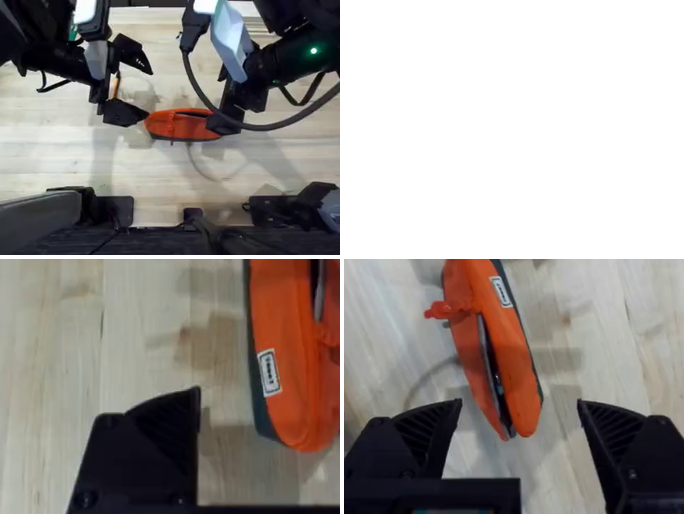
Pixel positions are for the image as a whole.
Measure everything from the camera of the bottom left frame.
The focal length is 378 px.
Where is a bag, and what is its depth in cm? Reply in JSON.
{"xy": [304, 319], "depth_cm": 25.9}
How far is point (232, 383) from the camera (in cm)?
35.6
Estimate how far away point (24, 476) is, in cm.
35.8
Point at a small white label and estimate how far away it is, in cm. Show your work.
Location: (269, 371)
Opposite edges: (265, 349), (272, 394)
Size in pixels = √((272 - 265)² + (394 - 349)²) = 46 px
Real size ≈ 3.7 cm
Depth = focal length × real size / size in pixels = 378 × 3.7 / 46 = 30.4 cm
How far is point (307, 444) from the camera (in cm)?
28.7
